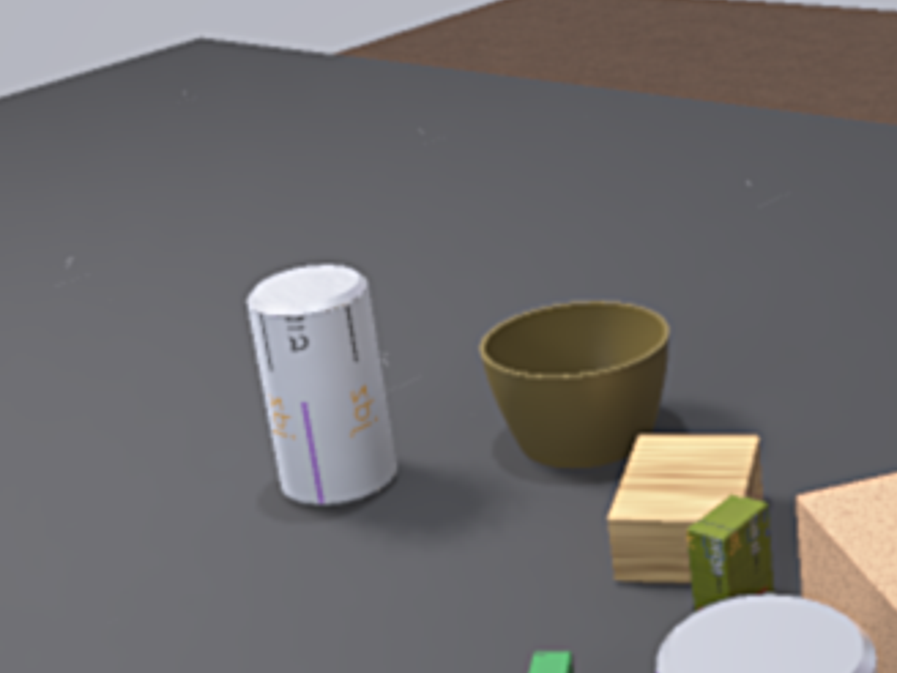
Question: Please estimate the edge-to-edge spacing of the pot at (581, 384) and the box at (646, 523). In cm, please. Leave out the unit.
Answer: 3.2

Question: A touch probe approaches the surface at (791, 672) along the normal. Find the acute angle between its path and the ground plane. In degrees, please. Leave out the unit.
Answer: 90

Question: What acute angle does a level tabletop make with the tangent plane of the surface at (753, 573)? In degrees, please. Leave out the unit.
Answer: 90

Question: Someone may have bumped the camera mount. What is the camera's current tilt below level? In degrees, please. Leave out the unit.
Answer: 22

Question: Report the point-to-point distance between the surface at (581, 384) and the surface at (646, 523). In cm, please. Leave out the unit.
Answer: 12.0

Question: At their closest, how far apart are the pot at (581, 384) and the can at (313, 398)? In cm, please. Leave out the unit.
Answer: 5.7

